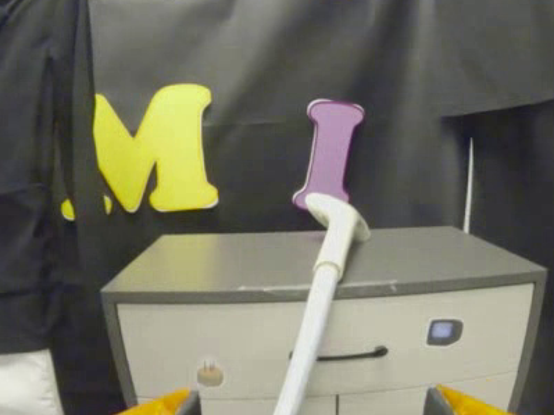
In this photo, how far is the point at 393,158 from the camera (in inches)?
39.61

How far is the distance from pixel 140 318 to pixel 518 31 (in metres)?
0.798

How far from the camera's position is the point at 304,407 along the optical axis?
1.620ft

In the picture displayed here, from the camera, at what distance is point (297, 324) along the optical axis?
1.534 ft

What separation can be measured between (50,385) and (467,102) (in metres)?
0.974

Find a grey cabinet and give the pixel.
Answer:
[322, 380]

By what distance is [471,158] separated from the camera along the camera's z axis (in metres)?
0.972

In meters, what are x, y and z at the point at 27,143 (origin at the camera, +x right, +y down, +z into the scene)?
(-0.333, -0.098, 0.521)

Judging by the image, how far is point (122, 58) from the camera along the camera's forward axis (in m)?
0.936

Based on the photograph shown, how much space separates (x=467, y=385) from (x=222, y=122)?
76.7 centimetres

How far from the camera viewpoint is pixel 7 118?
510mm

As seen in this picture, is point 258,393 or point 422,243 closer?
point 258,393

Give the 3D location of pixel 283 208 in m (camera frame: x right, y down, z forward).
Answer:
(0.015, 0.003, 1.013)

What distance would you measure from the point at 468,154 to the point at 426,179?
122 millimetres

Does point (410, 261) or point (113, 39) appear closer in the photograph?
point (410, 261)

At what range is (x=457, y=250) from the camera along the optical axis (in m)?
0.601

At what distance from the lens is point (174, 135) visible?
3.162 feet

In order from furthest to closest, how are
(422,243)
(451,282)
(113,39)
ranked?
(113,39)
(422,243)
(451,282)
